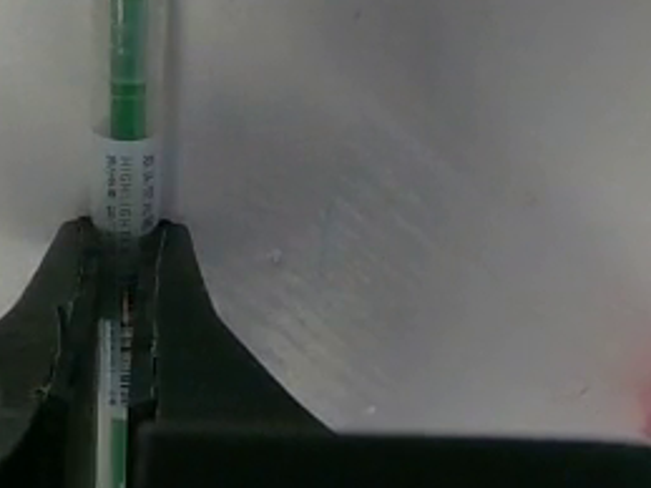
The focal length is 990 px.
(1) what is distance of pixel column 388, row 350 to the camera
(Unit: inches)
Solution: I'd say 6.5 in.
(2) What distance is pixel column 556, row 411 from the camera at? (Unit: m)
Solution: It's about 0.176 m away.
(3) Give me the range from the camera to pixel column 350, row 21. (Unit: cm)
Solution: The camera is 13.4 cm from pixel column 350, row 21.
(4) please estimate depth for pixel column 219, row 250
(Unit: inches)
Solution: About 5.9 in from the camera.
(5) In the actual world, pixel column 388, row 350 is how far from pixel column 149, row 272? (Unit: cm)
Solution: Close to 5.7 cm.
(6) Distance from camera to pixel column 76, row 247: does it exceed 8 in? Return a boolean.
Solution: False
